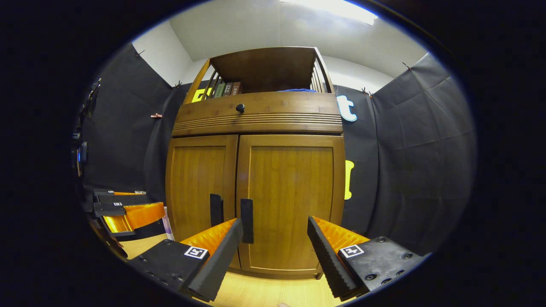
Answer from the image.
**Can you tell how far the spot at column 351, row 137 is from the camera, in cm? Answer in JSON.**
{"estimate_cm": 91.9}

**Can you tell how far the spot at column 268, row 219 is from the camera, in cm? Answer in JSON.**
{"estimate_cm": 31.8}

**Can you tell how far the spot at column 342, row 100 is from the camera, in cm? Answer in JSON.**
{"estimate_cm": 95.8}

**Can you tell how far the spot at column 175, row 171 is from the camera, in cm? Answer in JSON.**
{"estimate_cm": 36.9}

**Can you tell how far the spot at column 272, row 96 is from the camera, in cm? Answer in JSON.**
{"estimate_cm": 38.3}

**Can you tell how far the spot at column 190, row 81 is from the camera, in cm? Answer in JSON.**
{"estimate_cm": 137.1}

